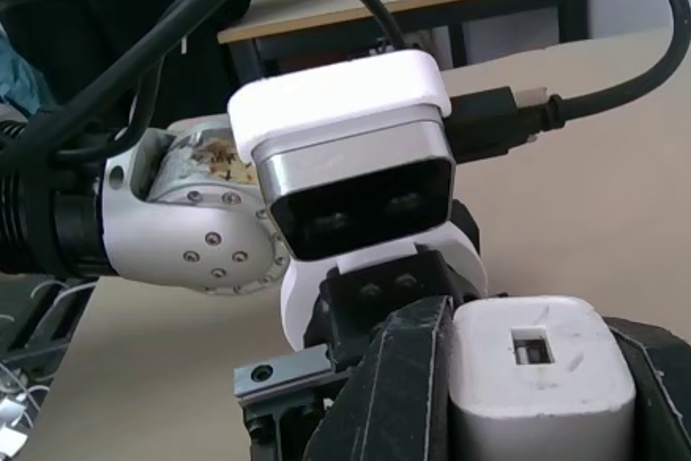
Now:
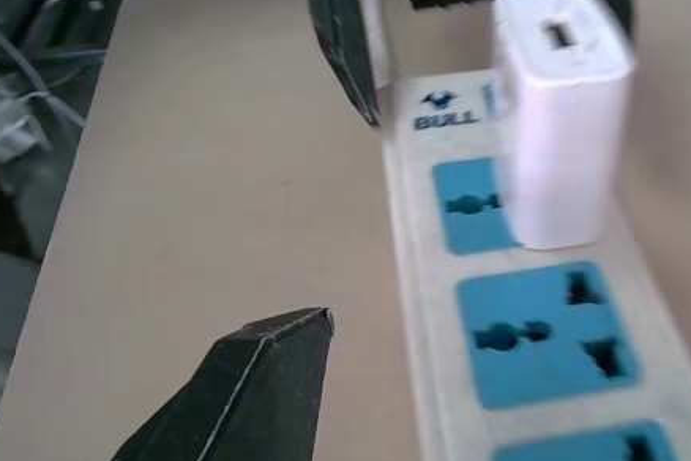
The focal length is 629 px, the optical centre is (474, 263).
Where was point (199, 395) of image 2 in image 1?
on the gripper
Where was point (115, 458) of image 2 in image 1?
on the gripper
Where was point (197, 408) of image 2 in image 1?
on the gripper
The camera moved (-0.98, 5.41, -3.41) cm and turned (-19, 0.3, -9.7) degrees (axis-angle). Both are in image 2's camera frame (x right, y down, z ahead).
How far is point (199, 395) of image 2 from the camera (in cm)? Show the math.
Same point in image 1: it moves with the camera, so can't triangulate
Depth by eye: about 6.7 cm
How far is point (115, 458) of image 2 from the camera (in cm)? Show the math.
Same point in image 1: it moves with the camera, so can't triangulate
Depth by eye: about 6.1 cm
